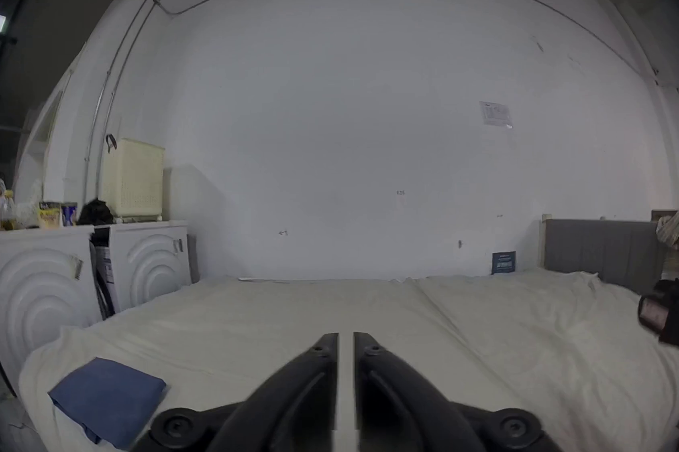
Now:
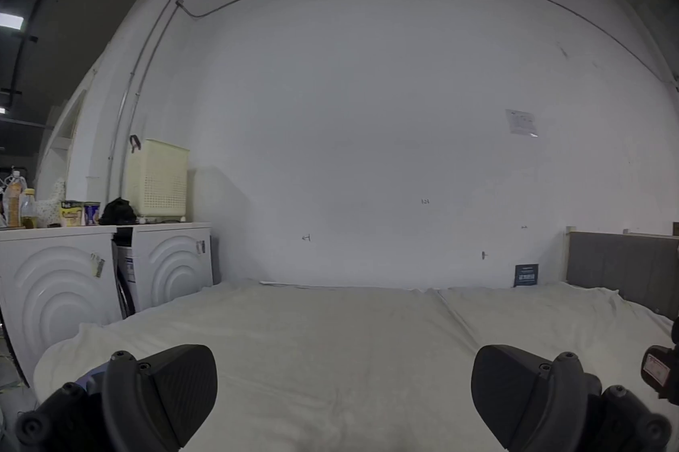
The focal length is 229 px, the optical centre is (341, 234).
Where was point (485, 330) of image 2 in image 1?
[465, 315]
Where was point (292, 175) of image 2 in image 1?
[268, 170]
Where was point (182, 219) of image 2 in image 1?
[159, 218]
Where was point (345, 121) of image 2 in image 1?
[320, 115]
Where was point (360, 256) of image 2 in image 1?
[338, 249]
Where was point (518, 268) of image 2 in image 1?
[495, 255]
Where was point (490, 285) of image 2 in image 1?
[468, 273]
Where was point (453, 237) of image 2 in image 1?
[429, 227]
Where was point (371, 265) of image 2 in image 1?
[349, 257]
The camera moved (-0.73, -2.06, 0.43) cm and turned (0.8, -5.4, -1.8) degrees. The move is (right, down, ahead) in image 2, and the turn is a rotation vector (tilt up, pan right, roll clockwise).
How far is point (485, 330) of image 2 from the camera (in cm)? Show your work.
Match in image 1: (465, 315)
Lens distortion: too large to triangulate
Depth ≈ 58.2 cm
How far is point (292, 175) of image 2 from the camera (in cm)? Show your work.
Match in image 1: (268, 170)
Lens distortion: small
With the camera's turn undone = (268, 170) rotated by (-0.8, 5.4, 1.8) degrees = (293, 173)
Shift in y = 173 − 175 = -2 px, too small to triangulate
Depth ≈ 127.3 cm
